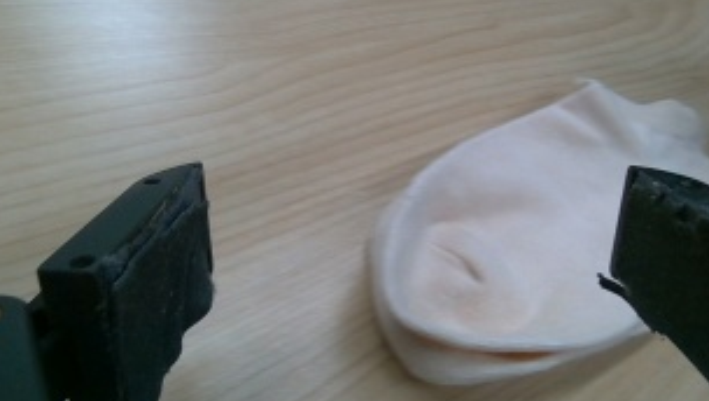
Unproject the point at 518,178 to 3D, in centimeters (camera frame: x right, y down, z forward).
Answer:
(6.0, -0.8, 18.5)

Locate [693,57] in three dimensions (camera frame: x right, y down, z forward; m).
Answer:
(0.218, -0.092, 0.317)

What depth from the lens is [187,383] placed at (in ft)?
0.39

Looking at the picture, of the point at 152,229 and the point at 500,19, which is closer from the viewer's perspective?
the point at 152,229

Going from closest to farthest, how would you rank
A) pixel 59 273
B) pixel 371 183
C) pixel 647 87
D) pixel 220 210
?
pixel 59 273 < pixel 220 210 < pixel 371 183 < pixel 647 87

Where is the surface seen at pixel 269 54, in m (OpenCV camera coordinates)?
(-0.034, -0.059, 0.202)

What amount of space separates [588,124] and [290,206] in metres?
0.14

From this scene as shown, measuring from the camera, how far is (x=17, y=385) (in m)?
0.05

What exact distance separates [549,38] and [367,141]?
6.05 inches

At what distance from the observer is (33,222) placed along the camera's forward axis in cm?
13.4

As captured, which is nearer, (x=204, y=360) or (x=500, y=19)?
(x=204, y=360)

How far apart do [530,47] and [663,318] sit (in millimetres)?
211

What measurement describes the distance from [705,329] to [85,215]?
0.14 meters

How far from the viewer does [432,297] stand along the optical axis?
0.467 feet

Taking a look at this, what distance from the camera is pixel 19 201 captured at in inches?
5.36

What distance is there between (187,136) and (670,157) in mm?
203

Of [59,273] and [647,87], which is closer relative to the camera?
[59,273]

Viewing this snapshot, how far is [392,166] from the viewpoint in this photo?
182 mm

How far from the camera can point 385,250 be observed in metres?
0.15

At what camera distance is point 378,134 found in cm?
19.1

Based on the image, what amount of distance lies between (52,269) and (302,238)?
0.09m

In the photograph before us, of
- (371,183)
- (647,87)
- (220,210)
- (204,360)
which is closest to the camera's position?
(204,360)

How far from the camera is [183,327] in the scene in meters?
0.09
